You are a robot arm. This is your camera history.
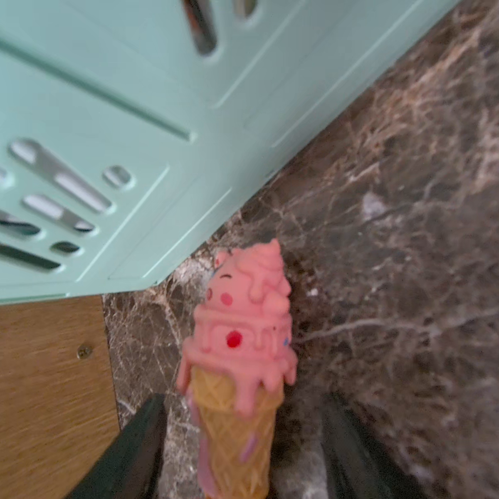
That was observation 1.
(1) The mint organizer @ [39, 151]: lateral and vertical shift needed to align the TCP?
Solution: Left by 4.3 cm / up by 7.9 cm.
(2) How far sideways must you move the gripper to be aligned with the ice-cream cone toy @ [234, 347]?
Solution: Left by 0.3 cm.
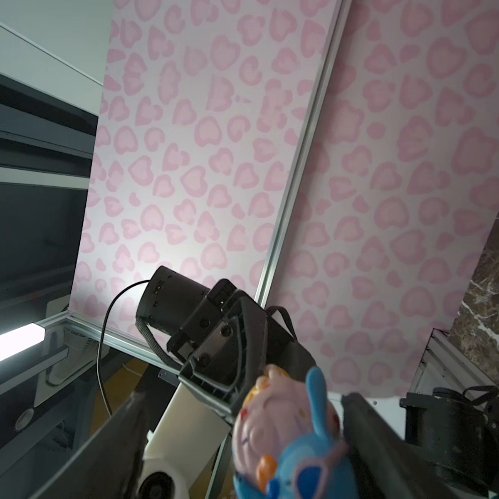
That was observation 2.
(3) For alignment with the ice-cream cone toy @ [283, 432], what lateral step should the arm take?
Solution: Right by 1.1 cm.
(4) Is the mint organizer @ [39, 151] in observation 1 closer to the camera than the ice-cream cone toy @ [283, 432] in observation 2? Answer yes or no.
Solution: Yes.
